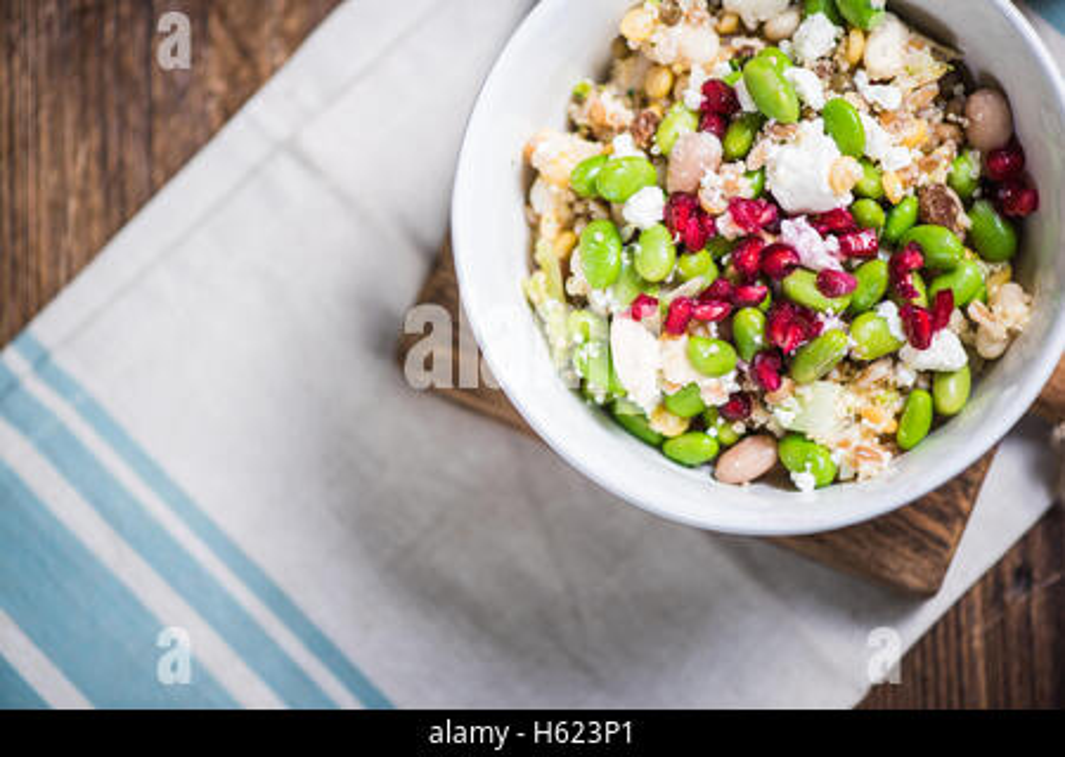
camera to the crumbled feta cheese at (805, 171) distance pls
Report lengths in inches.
Looks like 15.6 in.
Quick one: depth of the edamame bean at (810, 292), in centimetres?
Looks like 39.9 cm.
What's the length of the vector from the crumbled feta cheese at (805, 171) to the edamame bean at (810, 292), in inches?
They're about 1.2 in apart.
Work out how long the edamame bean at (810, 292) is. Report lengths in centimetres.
My estimate is 1.7 cm.
